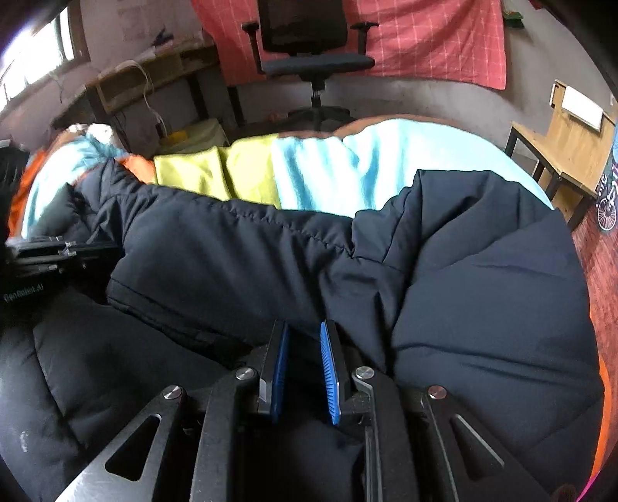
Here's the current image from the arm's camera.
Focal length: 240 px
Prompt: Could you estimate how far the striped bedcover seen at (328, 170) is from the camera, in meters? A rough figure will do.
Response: 0.20 meters

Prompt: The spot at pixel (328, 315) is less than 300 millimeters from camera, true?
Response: yep

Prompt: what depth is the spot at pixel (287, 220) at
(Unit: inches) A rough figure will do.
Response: 5 inches

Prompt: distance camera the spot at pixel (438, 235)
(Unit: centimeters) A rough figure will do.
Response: 12 centimeters

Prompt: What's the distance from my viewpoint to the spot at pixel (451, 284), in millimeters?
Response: 108 millimeters

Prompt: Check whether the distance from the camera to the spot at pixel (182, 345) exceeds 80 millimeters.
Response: yep

